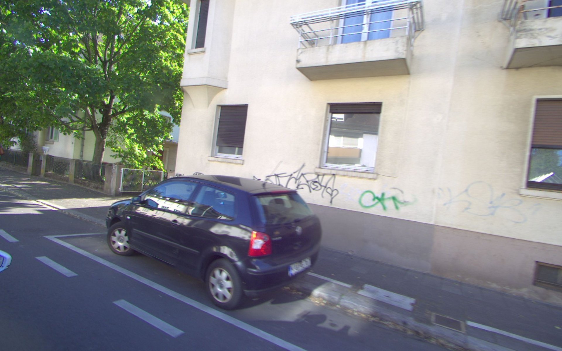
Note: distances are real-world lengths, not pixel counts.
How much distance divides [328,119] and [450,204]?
3.22m

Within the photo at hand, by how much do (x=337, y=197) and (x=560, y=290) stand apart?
4074mm

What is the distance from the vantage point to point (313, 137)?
23.1 feet

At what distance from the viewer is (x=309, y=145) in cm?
711

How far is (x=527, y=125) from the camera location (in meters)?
5.04

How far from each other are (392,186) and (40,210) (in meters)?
8.89

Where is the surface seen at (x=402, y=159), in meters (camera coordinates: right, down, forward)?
(2.51, -0.49, 6.04)

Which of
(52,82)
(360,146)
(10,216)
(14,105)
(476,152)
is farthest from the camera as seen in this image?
(14,105)

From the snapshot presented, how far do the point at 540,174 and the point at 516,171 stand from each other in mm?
574

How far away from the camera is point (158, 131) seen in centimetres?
1018

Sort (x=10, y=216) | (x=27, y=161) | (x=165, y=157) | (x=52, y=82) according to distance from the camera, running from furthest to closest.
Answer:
(x=165, y=157)
(x=27, y=161)
(x=52, y=82)
(x=10, y=216)

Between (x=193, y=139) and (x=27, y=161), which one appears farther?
(x=27, y=161)

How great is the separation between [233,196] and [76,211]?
22.1ft

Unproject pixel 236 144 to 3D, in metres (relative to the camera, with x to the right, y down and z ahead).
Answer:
(-1.33, -1.07, 8.38)

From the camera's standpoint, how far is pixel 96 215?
7883mm

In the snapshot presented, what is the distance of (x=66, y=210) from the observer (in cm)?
808

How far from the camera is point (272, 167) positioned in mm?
7619

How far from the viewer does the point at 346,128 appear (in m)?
11.5

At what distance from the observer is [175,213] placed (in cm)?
397

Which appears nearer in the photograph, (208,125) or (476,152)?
(476,152)

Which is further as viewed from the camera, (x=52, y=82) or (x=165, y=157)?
(x=165, y=157)

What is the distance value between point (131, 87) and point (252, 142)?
411cm

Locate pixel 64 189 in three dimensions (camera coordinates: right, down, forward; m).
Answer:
(-8.49, 0.24, 11.27)
